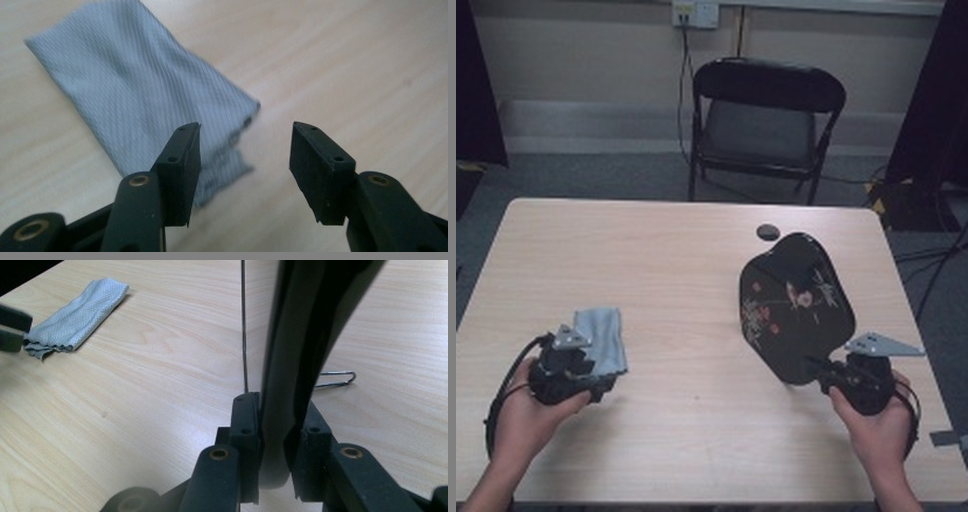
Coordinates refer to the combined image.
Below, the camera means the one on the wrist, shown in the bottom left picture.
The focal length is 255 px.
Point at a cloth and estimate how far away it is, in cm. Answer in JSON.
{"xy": [75, 314], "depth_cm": 33.2}
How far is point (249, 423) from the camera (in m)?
0.081
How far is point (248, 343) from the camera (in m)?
0.247
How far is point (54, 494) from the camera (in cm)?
18.5
